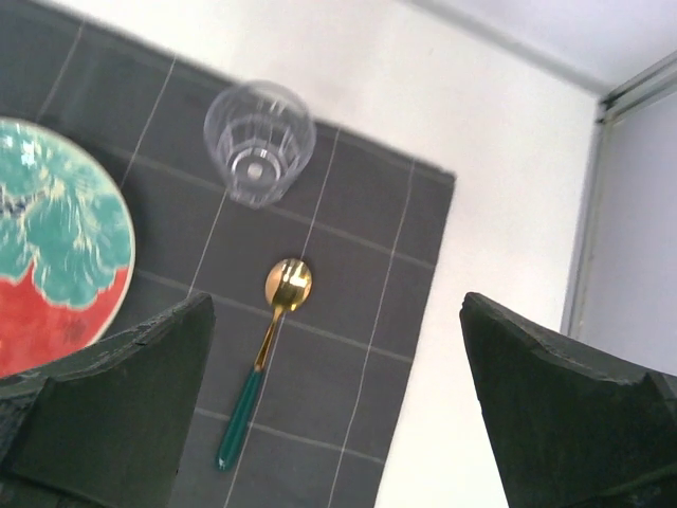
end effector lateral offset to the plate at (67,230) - Left: 226 millimeters.
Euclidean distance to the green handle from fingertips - 260 millimeters.
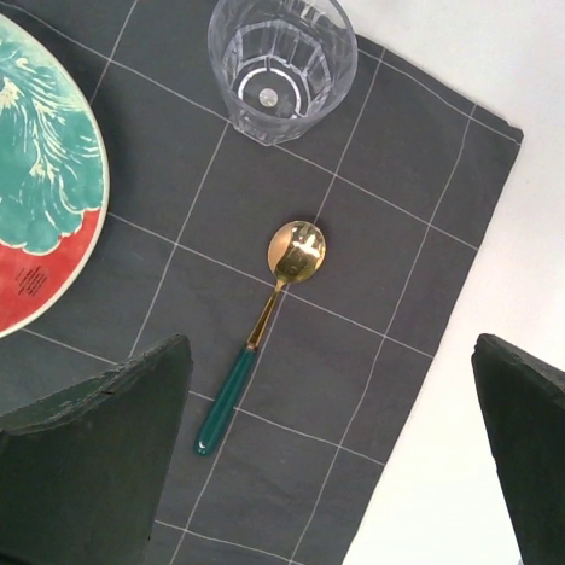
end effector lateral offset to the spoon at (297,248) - Left: 25 millimeters.
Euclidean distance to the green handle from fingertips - 224 millimeters.
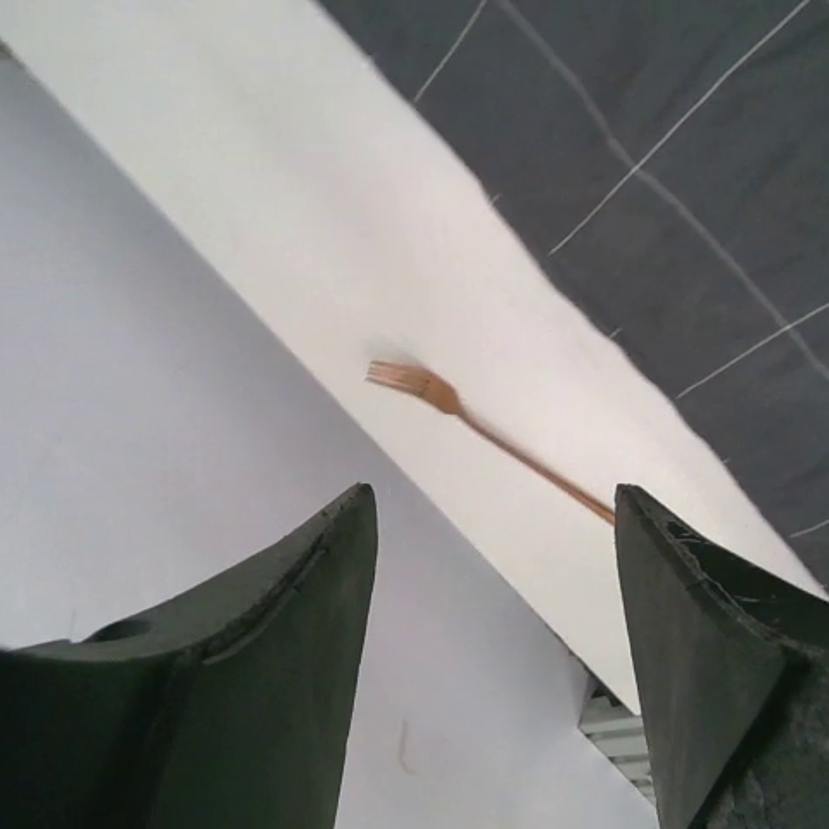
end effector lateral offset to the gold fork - Left: 52 millimeters.
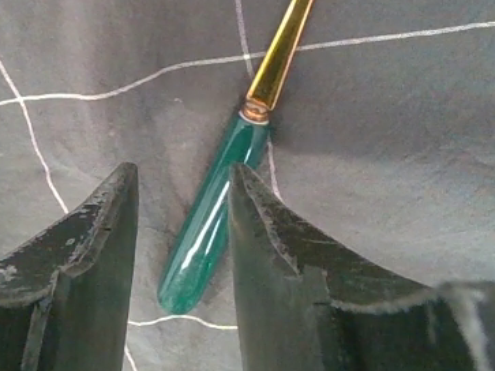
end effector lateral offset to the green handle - Right: 6 millimeters.
